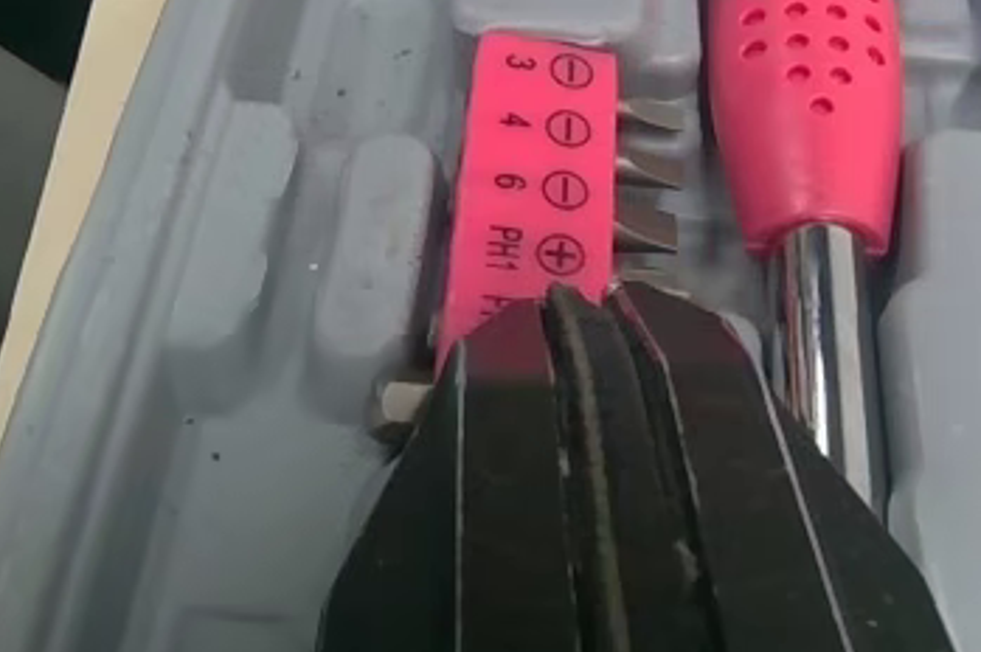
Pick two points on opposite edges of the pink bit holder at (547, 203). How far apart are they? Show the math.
Actual size ≈ 1.6 cm
Endpoints: (455, 193), (615, 211)
Size in pixels = √((615 − 455)² + (211 − 193)²) = 161 px
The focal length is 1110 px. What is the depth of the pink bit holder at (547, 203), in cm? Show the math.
Depth = focal length × actual size / size in pixels = 1110 × 1.6 / 161 = 11.0 cm
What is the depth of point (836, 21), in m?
0.120
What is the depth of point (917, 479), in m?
0.098
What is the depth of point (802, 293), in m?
0.110
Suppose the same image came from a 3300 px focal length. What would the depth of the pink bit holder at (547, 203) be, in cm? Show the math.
Depth = focal length × actual size / size in pixels = 3300 × 1.6 / 161 = 32.8 cm
